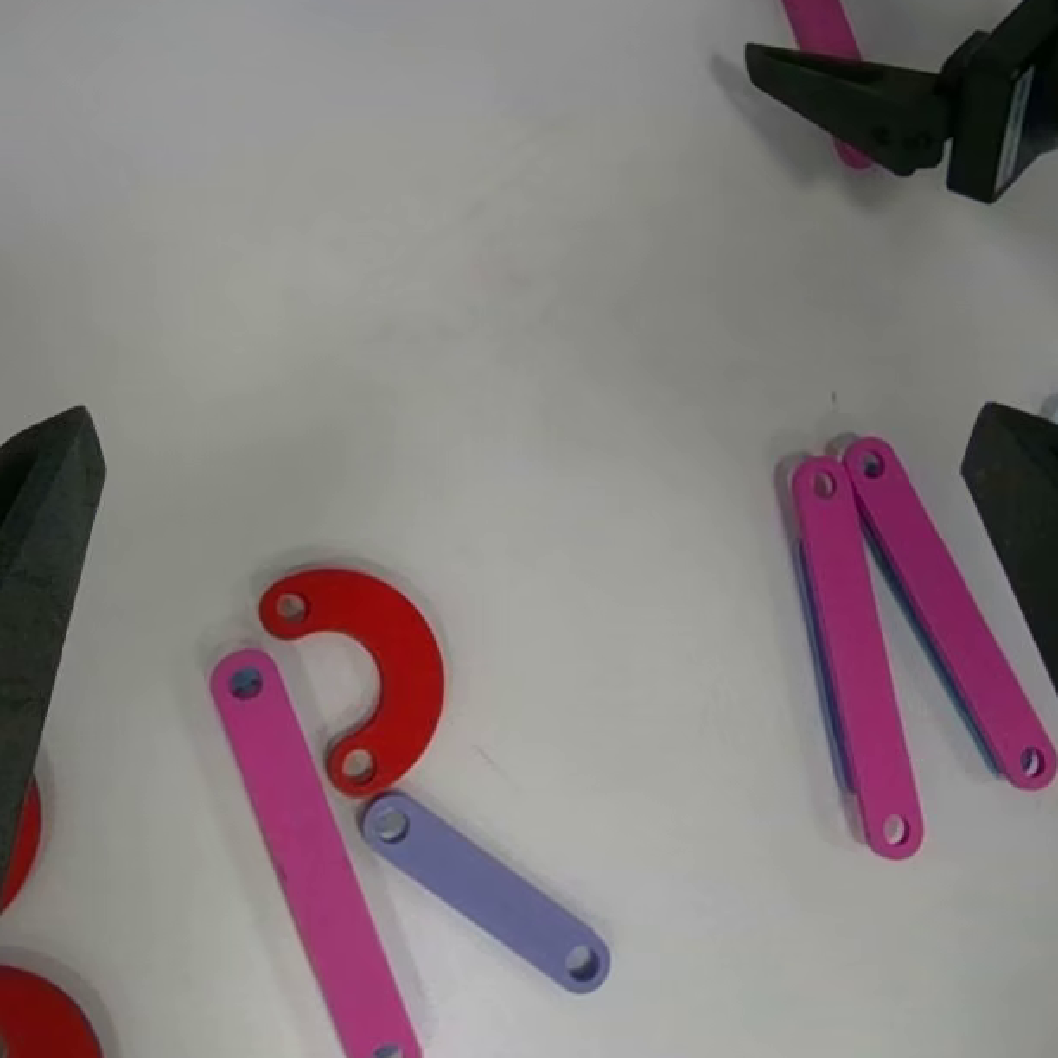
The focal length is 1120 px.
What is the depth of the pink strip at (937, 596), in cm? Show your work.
Actual size ~ 13.0 cm
Endpoints: (854, 441), (1040, 787)
Size in pixels = sqrt((1040 - 854)**2 + (787 - 441)**2) = 393 px
Depth = focal length * actual size / size in pixels = 1120 * 13.0 / 393 = 37.0 cm
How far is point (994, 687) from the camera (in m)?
0.369
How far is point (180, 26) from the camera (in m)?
0.366
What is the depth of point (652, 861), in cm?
34.5
